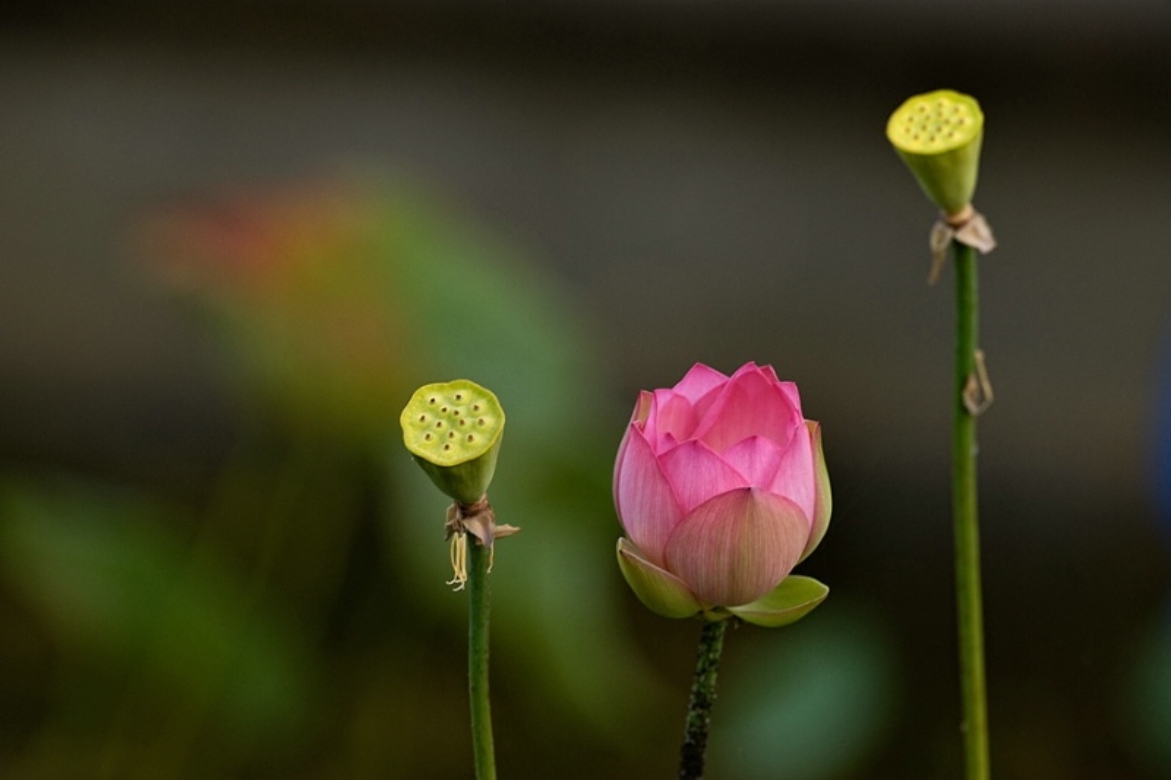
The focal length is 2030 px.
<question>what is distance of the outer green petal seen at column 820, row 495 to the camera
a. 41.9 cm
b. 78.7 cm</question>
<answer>b</answer>
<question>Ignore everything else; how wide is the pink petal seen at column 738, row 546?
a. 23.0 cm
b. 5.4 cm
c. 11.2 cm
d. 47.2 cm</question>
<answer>b</answer>
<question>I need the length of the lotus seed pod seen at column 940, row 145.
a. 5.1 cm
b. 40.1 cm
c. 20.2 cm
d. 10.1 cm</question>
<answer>a</answer>
